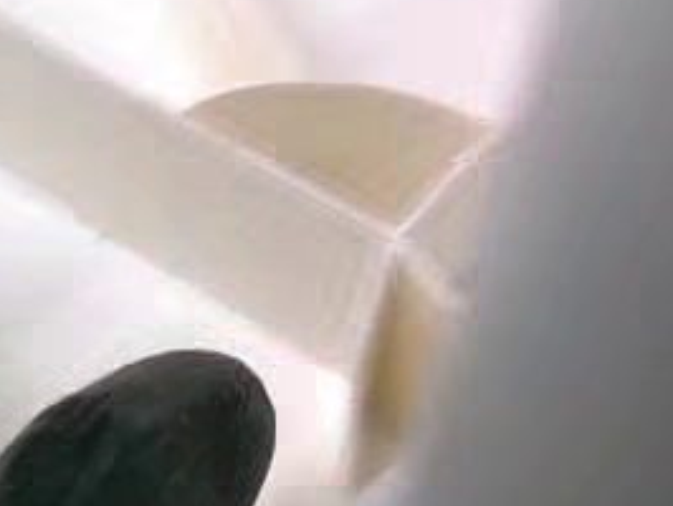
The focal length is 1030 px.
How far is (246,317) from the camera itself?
134 millimetres

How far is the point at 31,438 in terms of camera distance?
0.080 meters

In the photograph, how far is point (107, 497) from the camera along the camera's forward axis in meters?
0.069

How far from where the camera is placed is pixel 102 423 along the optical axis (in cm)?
7.7

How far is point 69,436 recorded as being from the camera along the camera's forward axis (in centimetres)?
7.6
